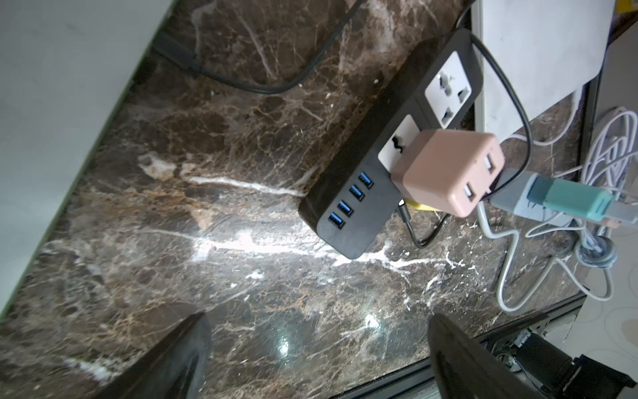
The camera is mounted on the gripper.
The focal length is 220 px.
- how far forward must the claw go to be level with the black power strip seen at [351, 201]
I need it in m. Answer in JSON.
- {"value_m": 0.065}
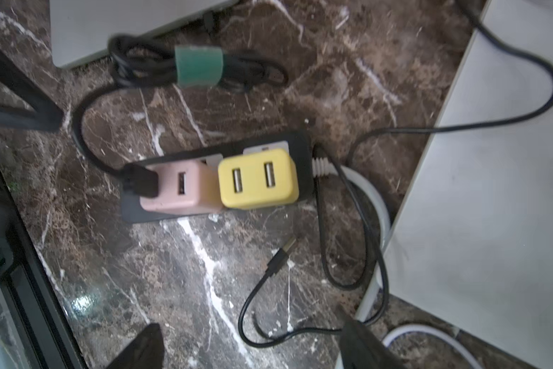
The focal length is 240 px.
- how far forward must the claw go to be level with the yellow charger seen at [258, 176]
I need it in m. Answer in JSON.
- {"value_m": 0.055}
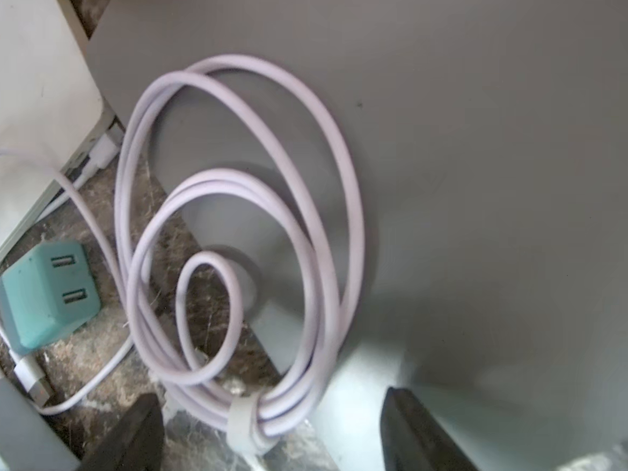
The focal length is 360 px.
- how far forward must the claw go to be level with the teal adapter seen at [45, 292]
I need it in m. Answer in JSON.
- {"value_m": 0.074}
